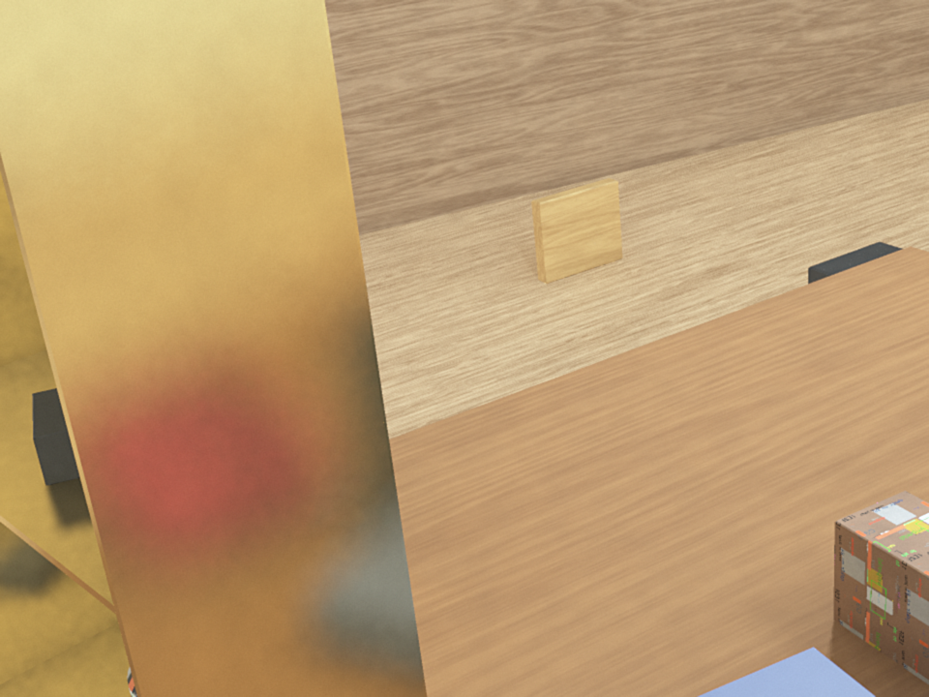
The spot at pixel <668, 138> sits 4.52 m from the camera.
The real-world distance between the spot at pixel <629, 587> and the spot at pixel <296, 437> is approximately 0.41 m.
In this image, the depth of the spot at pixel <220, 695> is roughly 0.64 m.
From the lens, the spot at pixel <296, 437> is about 0.64 m away.
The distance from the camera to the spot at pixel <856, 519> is 0.87 m.
